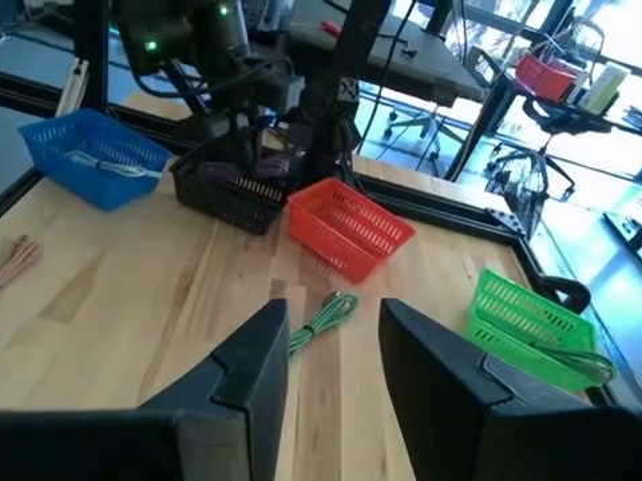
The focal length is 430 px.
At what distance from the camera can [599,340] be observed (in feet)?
1.792

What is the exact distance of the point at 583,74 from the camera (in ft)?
7.063

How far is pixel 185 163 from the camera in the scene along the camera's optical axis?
57.8 cm

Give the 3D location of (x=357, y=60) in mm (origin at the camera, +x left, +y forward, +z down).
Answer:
(-50, 599, -248)

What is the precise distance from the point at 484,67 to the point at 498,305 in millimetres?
2651

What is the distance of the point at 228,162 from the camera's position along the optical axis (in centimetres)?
64.1

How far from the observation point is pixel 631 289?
8.537 feet

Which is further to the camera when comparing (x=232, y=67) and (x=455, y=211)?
(x=455, y=211)

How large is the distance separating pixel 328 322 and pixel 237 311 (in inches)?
4.05

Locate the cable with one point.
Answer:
[241,171]

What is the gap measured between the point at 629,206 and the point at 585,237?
89.1cm

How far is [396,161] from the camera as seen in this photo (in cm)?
293.3

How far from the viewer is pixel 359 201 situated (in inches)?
25.31

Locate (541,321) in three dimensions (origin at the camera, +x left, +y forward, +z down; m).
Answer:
(-0.290, 0.586, 0.107)

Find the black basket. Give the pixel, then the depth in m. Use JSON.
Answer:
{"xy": [244, 201], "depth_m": 0.556}

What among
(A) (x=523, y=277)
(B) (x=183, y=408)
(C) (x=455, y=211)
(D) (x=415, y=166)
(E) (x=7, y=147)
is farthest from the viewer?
(D) (x=415, y=166)

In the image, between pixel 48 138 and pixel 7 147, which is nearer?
pixel 48 138

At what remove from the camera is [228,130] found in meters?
0.469

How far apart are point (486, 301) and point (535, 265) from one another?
17.8 cm
